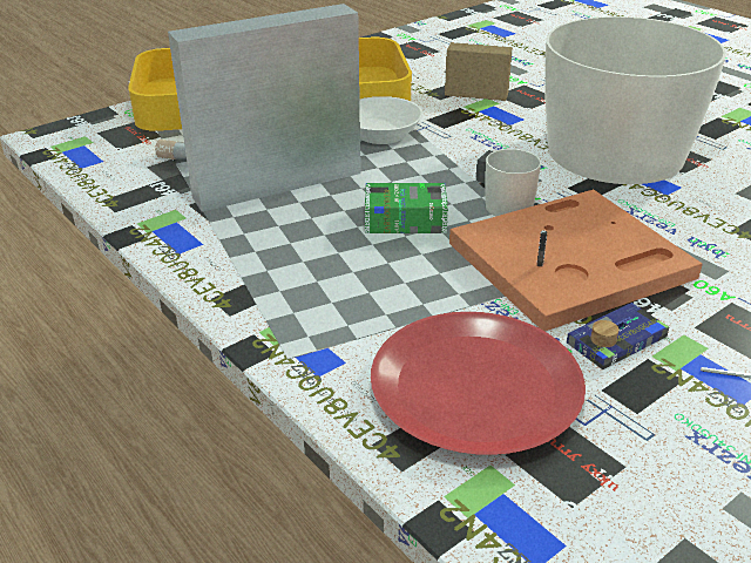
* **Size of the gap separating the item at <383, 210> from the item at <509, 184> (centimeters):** 4.2 centimetres
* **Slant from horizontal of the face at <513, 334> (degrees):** 27°
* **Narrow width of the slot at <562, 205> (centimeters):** 1.5 centimetres
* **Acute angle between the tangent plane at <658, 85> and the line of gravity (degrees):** 3°
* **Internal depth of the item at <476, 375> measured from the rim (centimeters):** 1.0 centimetres
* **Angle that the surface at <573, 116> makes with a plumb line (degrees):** 8°
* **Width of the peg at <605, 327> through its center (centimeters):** 2.1 centimetres
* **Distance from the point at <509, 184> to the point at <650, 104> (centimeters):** 17.0 centimetres
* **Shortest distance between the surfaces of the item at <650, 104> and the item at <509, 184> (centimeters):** 7.6 centimetres
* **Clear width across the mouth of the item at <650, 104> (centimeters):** 18.4 centimetres
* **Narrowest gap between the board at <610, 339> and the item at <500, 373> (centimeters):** 1.6 centimetres
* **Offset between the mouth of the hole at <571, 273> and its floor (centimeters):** 0.4 centimetres
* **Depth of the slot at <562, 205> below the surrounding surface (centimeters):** 0.9 centimetres
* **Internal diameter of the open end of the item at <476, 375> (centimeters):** 15.9 centimetres
